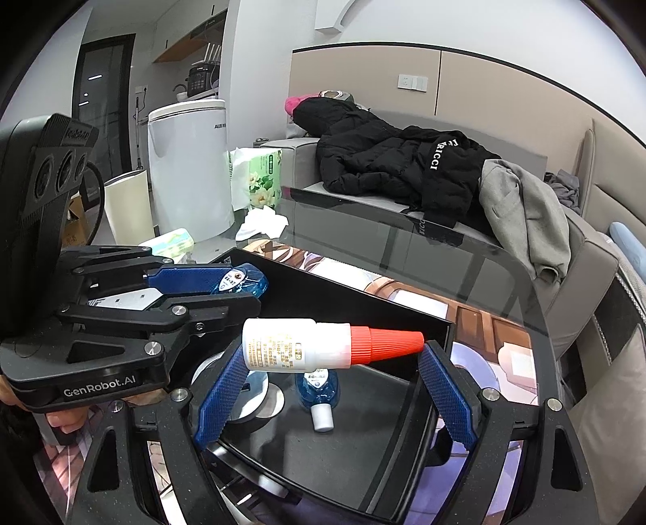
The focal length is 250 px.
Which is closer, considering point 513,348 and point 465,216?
point 513,348

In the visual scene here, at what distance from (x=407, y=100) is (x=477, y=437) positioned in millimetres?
1531

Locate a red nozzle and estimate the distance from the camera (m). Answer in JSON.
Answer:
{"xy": [383, 345], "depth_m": 0.107}

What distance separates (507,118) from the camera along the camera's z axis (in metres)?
0.843

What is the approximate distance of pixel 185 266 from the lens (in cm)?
13.5

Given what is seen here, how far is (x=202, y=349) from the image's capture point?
17.9cm

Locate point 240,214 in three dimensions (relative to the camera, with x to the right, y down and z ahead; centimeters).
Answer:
(-17.9, -12.4, 43.5)

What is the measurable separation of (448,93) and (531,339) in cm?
136.2

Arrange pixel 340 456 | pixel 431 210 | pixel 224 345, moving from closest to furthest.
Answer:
pixel 340 456
pixel 224 345
pixel 431 210

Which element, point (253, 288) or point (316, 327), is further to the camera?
point (253, 288)

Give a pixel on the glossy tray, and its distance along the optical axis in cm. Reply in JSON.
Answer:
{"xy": [363, 307], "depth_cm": 16.1}

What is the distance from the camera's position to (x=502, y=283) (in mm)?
322

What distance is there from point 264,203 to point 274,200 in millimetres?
21

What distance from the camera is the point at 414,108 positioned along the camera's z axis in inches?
43.21

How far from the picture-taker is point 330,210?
19.34 inches

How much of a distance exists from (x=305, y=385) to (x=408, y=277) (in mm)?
206

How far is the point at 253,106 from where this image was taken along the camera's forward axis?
1203mm

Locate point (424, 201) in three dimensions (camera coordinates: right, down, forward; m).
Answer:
(0.270, -0.235, 0.681)

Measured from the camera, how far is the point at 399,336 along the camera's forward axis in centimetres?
11.0
